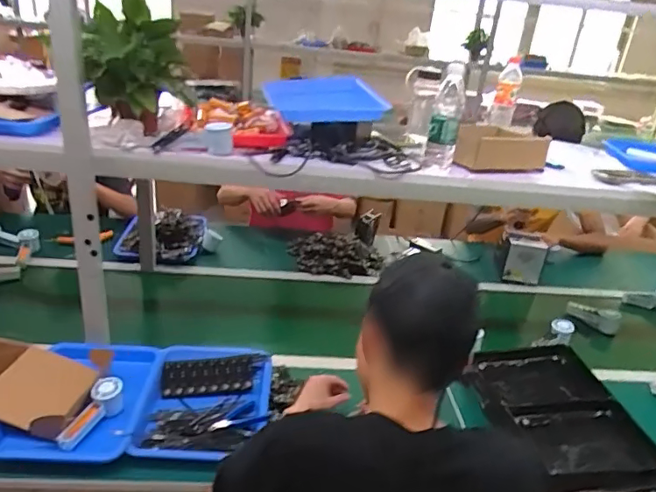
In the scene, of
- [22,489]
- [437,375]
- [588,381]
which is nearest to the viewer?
[437,375]

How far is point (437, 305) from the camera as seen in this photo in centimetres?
73.5

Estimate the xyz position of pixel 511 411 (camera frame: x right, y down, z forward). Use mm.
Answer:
(395, 357, 1122)

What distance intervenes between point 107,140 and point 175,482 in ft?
2.376

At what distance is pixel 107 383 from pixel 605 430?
1.042 meters

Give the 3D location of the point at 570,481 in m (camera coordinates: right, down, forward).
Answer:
(0.469, 0.456, 1.005)

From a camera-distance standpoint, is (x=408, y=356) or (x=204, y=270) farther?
(x=204, y=270)

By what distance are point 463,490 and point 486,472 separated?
1.71 inches

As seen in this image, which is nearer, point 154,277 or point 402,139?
point 402,139

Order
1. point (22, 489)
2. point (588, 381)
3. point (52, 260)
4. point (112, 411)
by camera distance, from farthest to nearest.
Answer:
point (52, 260), point (588, 381), point (112, 411), point (22, 489)

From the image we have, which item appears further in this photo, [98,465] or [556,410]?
[556,410]

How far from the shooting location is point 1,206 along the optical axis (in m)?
2.184

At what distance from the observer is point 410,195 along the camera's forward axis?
117.0cm

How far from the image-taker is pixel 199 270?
1727mm

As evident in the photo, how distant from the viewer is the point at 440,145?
1.162 meters

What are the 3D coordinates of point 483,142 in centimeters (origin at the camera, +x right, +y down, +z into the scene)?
(34.9, -23.4, 116.9)

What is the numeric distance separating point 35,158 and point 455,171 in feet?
2.981

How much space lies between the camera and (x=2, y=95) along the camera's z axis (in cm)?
132.9

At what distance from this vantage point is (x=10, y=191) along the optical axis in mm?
2090

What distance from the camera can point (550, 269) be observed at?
2.175 m

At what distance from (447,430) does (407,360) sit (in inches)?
4.20

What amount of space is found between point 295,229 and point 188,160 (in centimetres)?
96.3

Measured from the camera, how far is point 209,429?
1049mm
